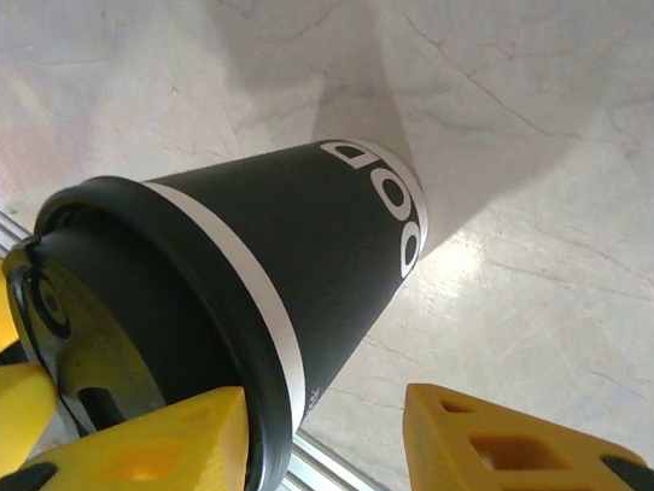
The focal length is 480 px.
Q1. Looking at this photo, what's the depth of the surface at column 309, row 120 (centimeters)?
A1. 19.5 cm

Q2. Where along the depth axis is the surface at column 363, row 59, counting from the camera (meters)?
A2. 0.171 m

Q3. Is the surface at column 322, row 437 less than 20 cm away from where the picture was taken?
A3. nope

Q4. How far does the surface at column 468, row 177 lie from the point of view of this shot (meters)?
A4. 0.167 m

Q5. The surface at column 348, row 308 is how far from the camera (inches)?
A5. 4.8 in

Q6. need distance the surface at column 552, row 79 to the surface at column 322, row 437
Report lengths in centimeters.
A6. 22.2 cm

